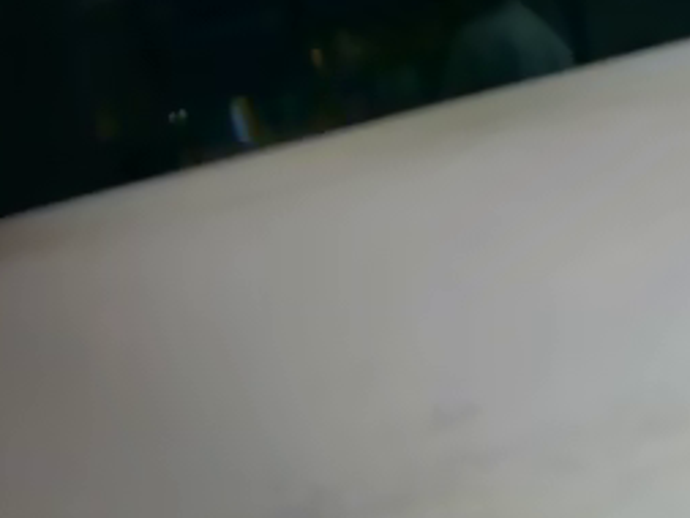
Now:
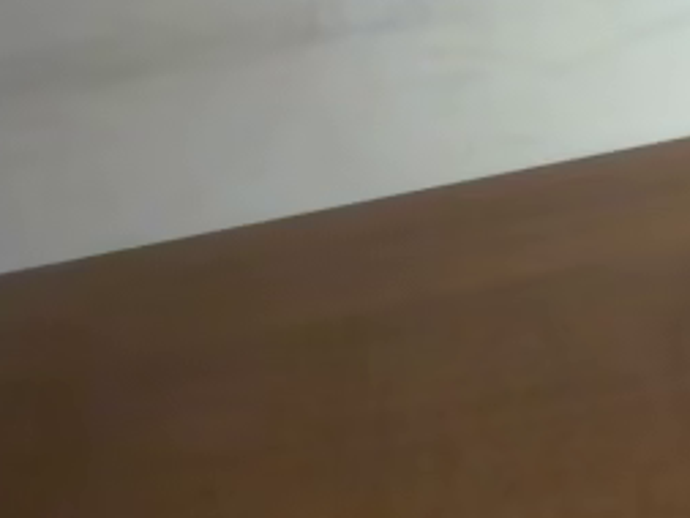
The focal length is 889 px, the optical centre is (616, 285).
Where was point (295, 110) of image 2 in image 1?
out of view
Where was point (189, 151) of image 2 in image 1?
out of view
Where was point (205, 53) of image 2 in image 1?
out of view
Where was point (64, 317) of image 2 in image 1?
out of view
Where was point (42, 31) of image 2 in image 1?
out of view
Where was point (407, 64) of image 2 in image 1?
out of view
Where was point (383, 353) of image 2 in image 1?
out of view
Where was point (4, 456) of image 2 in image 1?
out of view
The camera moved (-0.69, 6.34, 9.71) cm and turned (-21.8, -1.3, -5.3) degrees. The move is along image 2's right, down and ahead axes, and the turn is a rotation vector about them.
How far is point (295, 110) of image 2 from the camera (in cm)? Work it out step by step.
Match in image 1: out of view, so can't triangulate
Estimated depth ≈ 59.9 cm
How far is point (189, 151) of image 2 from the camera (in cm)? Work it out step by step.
Match in image 1: out of view, so can't triangulate
Estimated depth ≈ 60.8 cm
